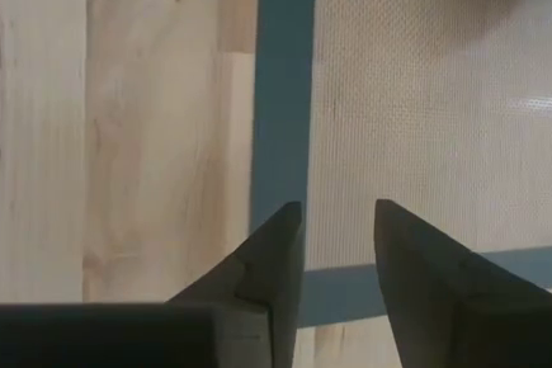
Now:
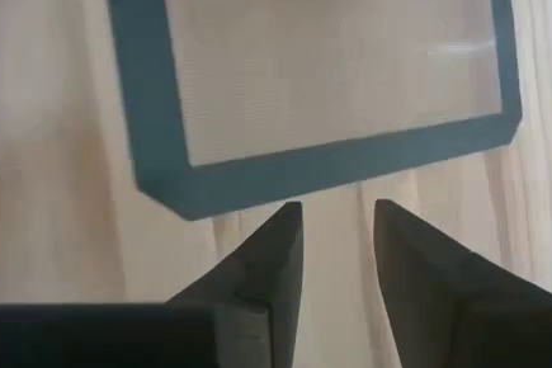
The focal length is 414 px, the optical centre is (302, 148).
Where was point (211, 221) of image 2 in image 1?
[314, 329]
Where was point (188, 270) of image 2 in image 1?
out of view
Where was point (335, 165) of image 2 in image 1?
hidden
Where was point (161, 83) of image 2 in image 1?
[291, 178]
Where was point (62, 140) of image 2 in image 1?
[185, 230]
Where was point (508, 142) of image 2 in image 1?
out of view
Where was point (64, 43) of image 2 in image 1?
[205, 129]
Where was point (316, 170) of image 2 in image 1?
hidden
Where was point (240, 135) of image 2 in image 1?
[359, 240]
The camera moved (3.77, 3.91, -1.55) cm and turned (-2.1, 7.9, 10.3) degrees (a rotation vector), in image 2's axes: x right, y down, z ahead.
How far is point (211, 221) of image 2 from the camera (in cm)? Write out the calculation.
In image 1: (314, 329)
Lens distortion: small
Without the rotation = (314, 329) rotated by (2.1, -7.9, -10.3) degrees = (288, 311)
Parallax in y = 311 - 221 = 90 px
Pixels from centre = 311 - 148 = 163 px
Depth = (focal length × move down - pixels from centre × move ahead) / parallax = (414 × 3.91 - 163 × (-1.55)) / 90 = (1618.74 - (-252.65)) / 90 = 1871.39 / 90 = 20.8 cm
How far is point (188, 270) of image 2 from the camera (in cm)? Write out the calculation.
In image 1: out of view, so can't triangulate
Depth by eye ≈ 19.4 cm
